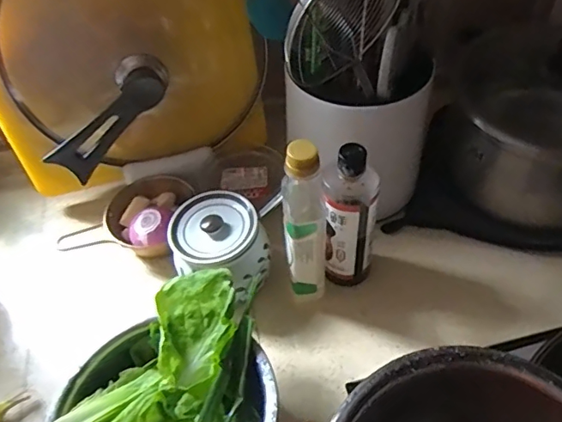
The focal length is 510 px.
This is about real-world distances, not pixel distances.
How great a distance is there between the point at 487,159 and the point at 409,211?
128 mm

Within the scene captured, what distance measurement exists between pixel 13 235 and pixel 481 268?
68.3cm

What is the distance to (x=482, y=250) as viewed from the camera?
0.69m

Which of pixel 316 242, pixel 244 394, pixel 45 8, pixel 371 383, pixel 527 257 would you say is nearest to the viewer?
pixel 371 383

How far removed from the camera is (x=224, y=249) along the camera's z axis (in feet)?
2.02

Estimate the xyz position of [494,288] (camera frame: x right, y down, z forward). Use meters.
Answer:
(0.270, 0.097, 0.631)

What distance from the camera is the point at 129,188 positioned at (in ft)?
2.46

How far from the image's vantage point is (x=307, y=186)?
0.56 meters

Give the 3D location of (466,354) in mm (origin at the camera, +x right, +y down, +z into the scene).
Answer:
(118, 91, 317)

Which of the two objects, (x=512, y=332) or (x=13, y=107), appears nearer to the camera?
(x=512, y=332)

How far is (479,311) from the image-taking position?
614mm

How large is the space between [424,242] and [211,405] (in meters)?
0.37

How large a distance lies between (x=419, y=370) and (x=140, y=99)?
0.46 m

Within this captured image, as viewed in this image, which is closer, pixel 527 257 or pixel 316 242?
pixel 316 242

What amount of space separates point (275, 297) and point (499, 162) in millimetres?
342

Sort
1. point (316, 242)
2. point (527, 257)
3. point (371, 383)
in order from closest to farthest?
point (371, 383), point (316, 242), point (527, 257)

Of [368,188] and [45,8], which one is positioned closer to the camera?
[368,188]

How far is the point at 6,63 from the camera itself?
26.73 inches

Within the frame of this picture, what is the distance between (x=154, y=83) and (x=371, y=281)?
1.193ft

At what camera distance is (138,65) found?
2.031 feet

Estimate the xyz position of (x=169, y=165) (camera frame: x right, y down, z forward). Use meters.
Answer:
(-0.161, -0.066, 0.762)

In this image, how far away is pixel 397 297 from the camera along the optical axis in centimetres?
64.9

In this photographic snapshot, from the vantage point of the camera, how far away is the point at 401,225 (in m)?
0.73
